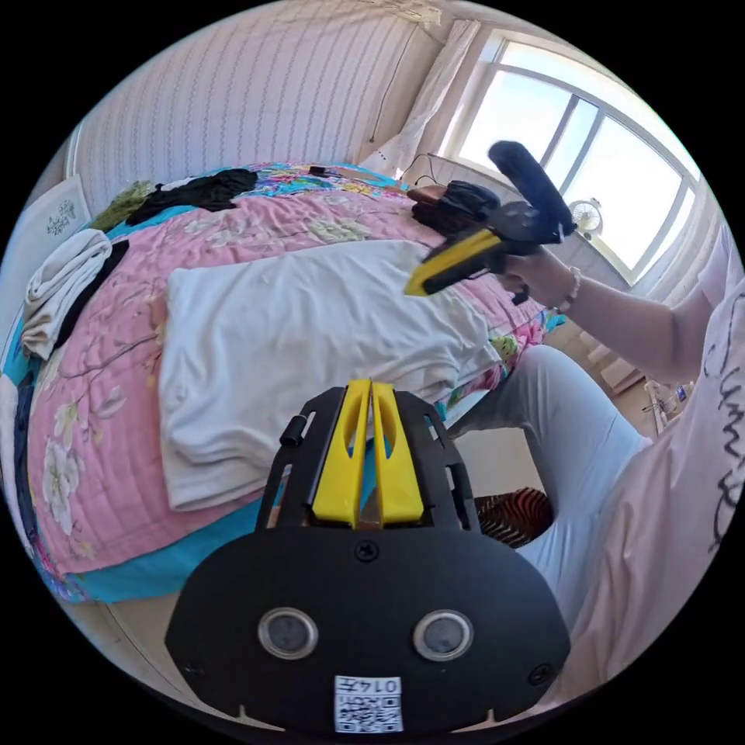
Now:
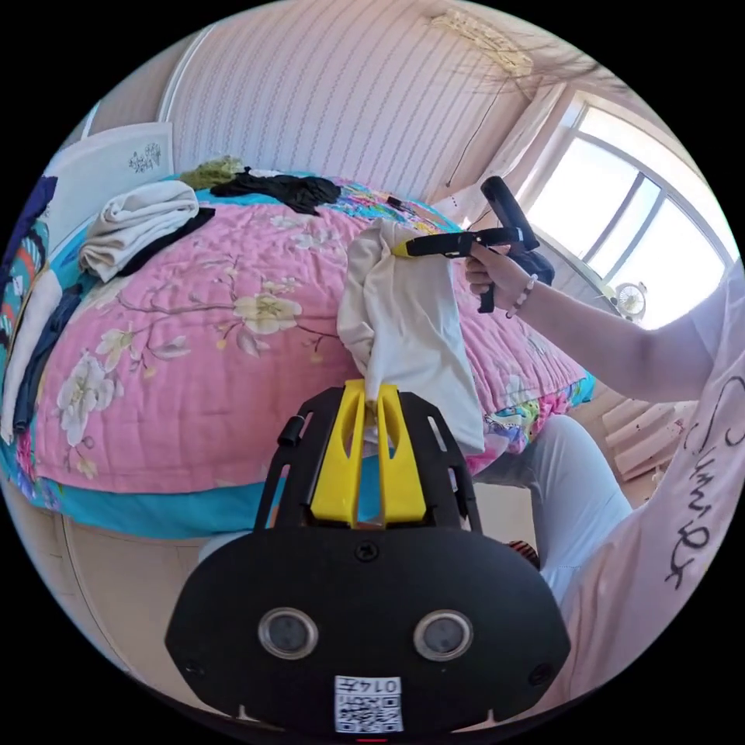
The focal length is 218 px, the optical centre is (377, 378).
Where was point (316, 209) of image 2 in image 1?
[232, 201]
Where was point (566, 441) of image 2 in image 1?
[549, 371]
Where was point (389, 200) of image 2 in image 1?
[311, 170]
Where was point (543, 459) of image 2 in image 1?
[529, 395]
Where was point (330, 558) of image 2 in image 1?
on the gripper
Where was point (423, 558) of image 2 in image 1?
on the gripper
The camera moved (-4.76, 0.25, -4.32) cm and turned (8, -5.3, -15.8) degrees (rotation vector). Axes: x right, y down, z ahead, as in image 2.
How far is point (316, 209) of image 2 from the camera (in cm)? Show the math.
In image 1: (232, 201)
Lens distortion: too large to triangulate
Depth by eye: about 71.6 cm
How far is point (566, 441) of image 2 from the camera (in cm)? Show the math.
In image 1: (549, 371)
Lens distortion: too large to triangulate
Depth by eye: about 42.3 cm
